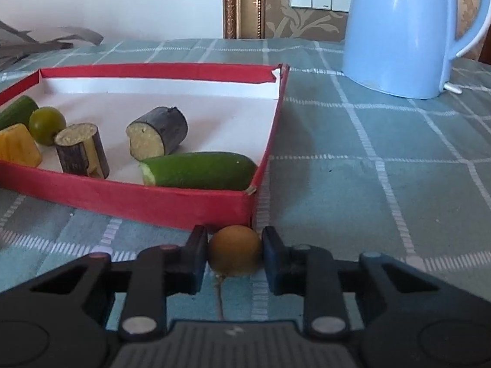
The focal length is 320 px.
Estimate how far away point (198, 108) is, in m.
0.307
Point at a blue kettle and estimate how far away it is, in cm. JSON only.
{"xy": [413, 6], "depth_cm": 30.8}
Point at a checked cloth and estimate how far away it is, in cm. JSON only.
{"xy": [395, 183], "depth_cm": 21.6}
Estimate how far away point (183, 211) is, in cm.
16.7
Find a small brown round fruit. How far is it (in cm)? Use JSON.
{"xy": [235, 249], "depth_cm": 12.2}
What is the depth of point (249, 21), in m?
0.616
